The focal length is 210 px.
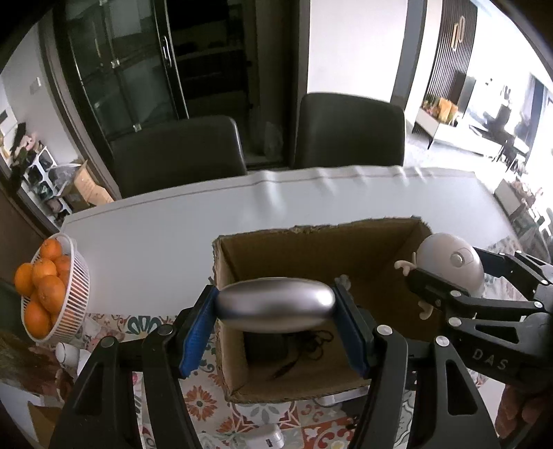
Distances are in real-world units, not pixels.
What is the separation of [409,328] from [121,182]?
700 mm

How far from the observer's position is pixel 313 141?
1.963 feet

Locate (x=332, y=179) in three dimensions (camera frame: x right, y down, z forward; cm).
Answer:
(13.1, -12.5, 45.7)

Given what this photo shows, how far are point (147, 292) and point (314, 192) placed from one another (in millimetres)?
380

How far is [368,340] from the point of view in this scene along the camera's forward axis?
6.6 centimetres

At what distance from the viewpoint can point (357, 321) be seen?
0.253ft

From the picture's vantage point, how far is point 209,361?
25.9 cm

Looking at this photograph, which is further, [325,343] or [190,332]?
[325,343]

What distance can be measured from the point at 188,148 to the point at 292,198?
0.901 feet

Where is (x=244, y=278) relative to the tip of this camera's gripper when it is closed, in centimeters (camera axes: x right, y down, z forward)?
(-3.8, 2.1, 13.4)

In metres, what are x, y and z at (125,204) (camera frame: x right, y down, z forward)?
(-0.371, -0.076, 0.434)

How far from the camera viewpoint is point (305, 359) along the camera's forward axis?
24.5 cm

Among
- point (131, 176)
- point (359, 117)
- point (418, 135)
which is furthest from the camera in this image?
point (418, 135)

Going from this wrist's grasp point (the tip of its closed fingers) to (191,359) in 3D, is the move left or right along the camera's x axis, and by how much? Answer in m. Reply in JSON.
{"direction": "left", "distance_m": 0.031}

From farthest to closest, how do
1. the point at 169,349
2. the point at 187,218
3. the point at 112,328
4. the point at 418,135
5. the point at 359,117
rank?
the point at 418,135
the point at 359,117
the point at 187,218
the point at 112,328
the point at 169,349

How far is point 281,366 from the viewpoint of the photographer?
0.240 meters

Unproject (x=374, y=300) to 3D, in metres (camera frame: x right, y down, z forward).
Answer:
(0.155, 0.101, 0.291)

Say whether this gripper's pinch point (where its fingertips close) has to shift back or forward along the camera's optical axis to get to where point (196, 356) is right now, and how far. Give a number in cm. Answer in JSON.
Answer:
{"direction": "back", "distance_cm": 5.9}

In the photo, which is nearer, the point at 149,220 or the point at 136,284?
the point at 136,284

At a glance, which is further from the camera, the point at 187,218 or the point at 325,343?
the point at 187,218

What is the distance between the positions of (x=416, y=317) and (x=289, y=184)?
35.1 cm

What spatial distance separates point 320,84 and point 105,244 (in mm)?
1255

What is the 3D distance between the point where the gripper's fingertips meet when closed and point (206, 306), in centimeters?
5.0

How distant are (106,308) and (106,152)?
146.1 centimetres

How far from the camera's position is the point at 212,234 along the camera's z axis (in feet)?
1.247

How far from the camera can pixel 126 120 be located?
3.303 feet

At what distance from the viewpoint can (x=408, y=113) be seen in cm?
202.3
